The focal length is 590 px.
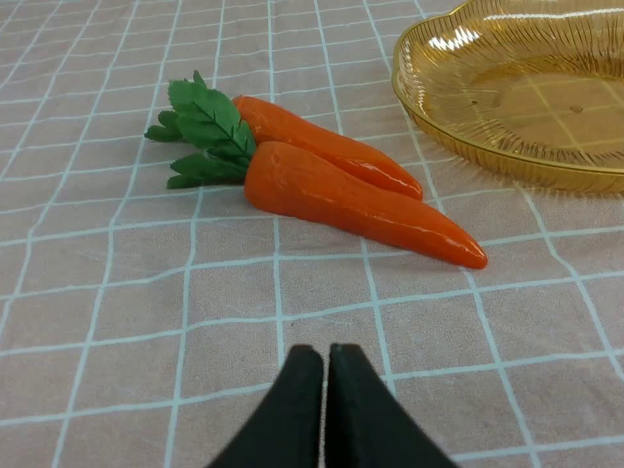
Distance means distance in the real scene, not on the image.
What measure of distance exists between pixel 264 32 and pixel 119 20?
15.7 centimetres

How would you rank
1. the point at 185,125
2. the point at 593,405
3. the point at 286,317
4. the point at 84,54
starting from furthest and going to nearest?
1. the point at 84,54
2. the point at 185,125
3. the point at 286,317
4. the point at 593,405

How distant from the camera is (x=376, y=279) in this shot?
29.9cm

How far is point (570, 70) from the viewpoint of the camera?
438 millimetres

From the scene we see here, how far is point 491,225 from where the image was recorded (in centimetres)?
32.2

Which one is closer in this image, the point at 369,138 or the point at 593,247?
the point at 593,247

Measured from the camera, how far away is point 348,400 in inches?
3.59

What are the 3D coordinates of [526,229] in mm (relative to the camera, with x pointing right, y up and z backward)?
(116, 3, -318)

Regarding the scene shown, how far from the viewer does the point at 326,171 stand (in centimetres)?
32.3

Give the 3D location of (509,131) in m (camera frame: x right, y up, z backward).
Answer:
(0.130, 0.067, -0.389)

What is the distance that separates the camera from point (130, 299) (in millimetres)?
302

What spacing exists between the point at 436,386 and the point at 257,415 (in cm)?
18.0

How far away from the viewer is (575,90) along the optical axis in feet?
1.372

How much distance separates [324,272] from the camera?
1.003ft

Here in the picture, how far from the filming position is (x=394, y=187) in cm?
33.8

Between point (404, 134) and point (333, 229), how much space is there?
4.23 inches

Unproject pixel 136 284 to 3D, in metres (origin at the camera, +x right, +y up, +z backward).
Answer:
(-0.093, -0.027, -0.310)

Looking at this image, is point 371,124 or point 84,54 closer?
point 371,124

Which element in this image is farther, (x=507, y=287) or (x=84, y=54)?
(x=84, y=54)

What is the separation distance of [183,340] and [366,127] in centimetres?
20.5

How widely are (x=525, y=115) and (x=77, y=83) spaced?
0.356m

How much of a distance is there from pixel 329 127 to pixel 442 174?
94 mm

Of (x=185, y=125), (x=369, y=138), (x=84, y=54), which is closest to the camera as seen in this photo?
(x=185, y=125)
